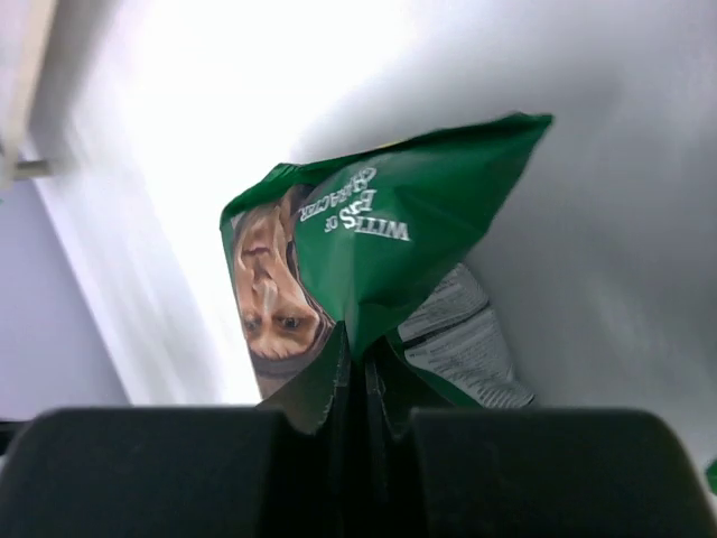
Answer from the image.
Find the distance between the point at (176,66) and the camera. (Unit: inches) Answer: 12.2 inches
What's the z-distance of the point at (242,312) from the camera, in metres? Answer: 0.188 metres
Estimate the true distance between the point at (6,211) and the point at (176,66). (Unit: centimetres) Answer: 57.8 centimetres
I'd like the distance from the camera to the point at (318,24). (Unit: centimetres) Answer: 21.4 centimetres
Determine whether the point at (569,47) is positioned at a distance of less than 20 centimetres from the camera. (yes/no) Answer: yes
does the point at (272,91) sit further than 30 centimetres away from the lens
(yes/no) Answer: no
